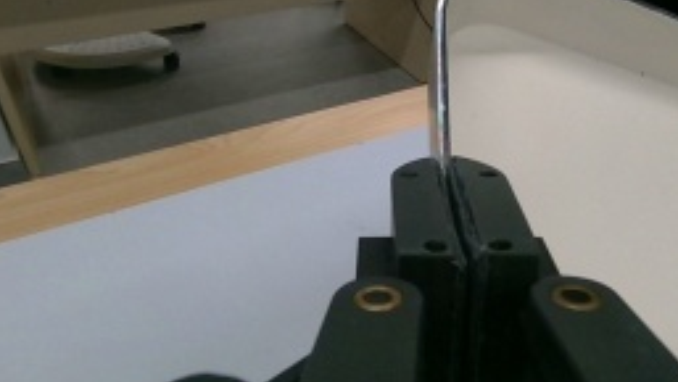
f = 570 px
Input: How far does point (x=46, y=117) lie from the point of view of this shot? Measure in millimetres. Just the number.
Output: 1645
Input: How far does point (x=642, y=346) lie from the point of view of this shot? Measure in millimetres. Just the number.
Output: 59
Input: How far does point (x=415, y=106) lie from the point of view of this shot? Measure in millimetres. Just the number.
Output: 580
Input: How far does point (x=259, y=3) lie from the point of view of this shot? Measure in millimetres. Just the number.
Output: 1463
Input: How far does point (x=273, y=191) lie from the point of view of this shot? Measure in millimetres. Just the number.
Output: 438
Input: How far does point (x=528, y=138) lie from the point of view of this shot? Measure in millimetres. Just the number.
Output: 193
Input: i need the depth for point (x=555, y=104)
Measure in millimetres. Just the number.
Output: 205
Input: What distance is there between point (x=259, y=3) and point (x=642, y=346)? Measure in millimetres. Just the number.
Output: 1506
